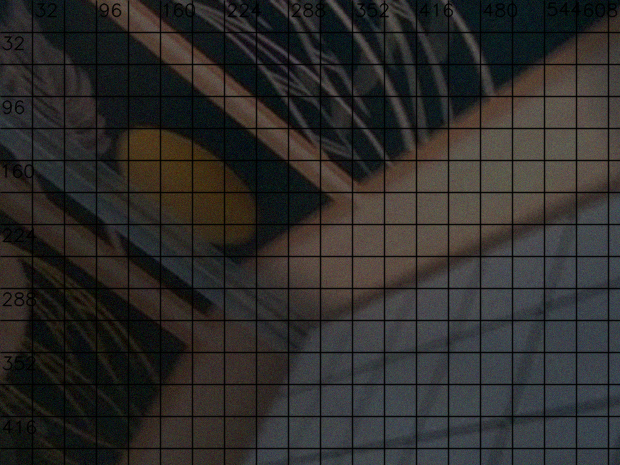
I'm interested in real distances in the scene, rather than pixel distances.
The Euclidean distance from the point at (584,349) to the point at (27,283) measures 60.2 cm.
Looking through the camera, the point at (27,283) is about 87.0 cm away.
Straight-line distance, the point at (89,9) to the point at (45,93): 16.3 cm.
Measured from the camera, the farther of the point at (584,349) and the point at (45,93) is the point at (45,93).
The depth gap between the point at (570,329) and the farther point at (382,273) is 30.8 cm.
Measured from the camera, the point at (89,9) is 74.6 cm away.
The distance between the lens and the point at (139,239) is 95.0 cm.
